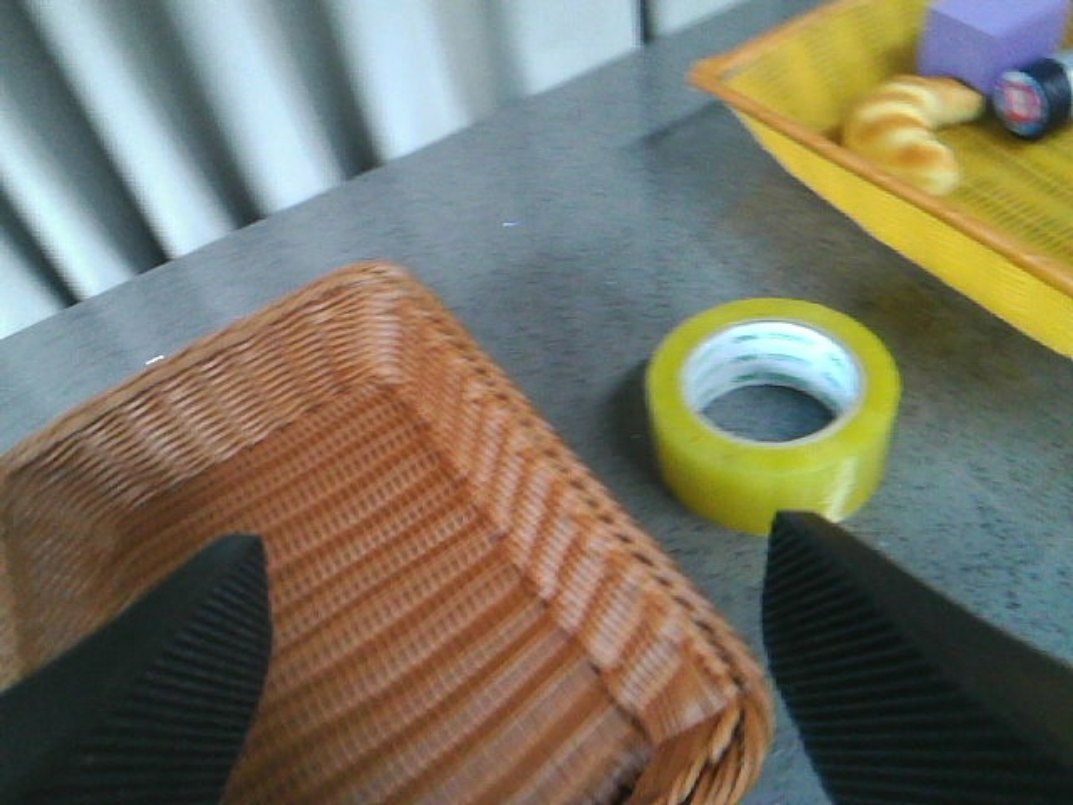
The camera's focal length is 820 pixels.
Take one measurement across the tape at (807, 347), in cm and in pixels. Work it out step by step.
True size ≈ 11.0 cm
Edge pixels: (655, 436), (898, 389)
Size in pixels = √((898 - 655)² + (436 - 389)²) = 248 px
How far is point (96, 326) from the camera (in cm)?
61.1
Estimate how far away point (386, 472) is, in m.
0.44
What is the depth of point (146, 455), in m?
0.45
